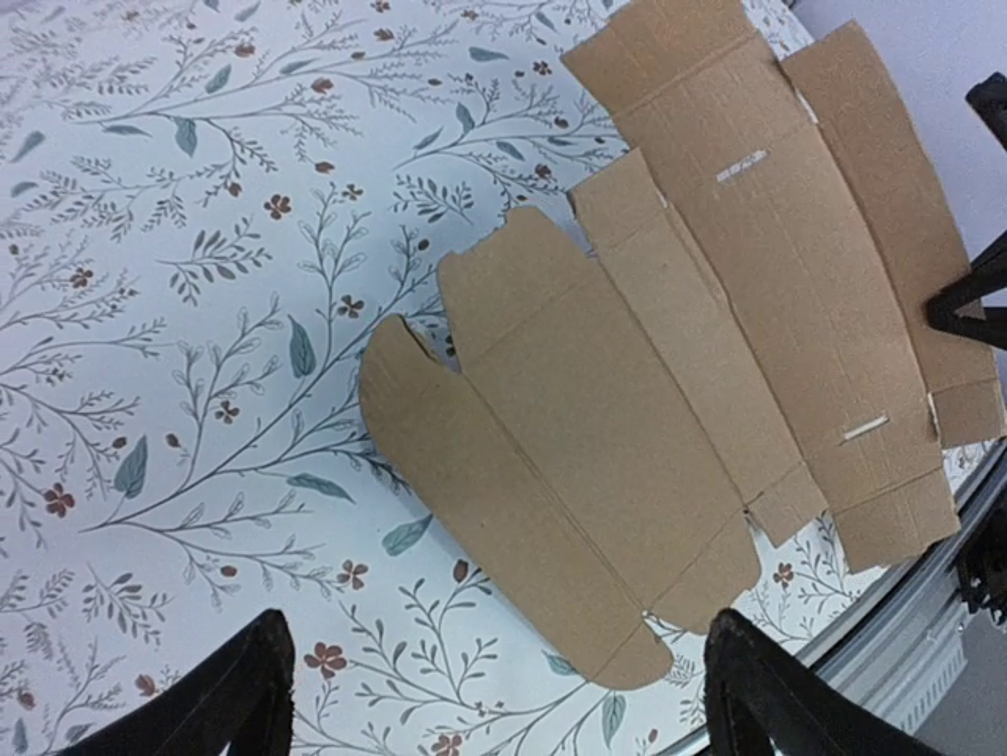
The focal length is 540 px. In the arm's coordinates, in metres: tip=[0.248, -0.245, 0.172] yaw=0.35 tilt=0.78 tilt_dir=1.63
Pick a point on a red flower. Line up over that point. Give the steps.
Red flower: pixel (326, 657)
Spot straight below the gripper: (405, 578)
Error right in the image ≈ -0.040 m
Error up in the image ≈ -0.042 m
Image right, in the arm's axes = (cos(yaw), sin(yaw)) = (cos(0.35), sin(0.35)) = (0.939, 0.343)
Image up, in the arm's axes = (-sin(yaw), cos(yaw)) = (-0.343, 0.939)
Move = error right · image right + error up · image up = -0.040 · (0.939, 0.343) + (-0.042) · (-0.343, 0.939) = (-0.023, -0.053) m
New position = tip + move = (0.248, -0.245) + (-0.023, -0.053) = (0.225, -0.298) m
Length of the move = √((-0.023)² + (-0.053)²) = 0.058 m
Lined up already (within 0.02 m)? 0.058 ≥ 0.02, so no
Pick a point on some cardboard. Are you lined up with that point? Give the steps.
Cardboard: pixel (726, 370)
Spot straight below the gripper: (405, 578)
Error right in the image ≈ 0.158 m
Error up in the image ≈ 0.104 m
Image right, in the arm's axes = (cos(yaw), sin(yaw)) = (cos(0.35), sin(0.35)) = (0.939, 0.343)
Image up, in the arm's axes = (-sin(yaw), cos(yaw)) = (-0.343, 0.939)
Move = error right · image right + error up · image up = 0.158 · (0.939, 0.343) + 0.104 · (-0.343, 0.939) = (0.113, 0.152) m
New position = tip + move = (0.248, -0.245) + (0.113, 0.152) = (0.361, -0.093) m
Length of the move = √(0.113² + 0.152²) = 0.189 m
Lined up (within 0.02 m)? 0.189 ≥ 0.02, so no
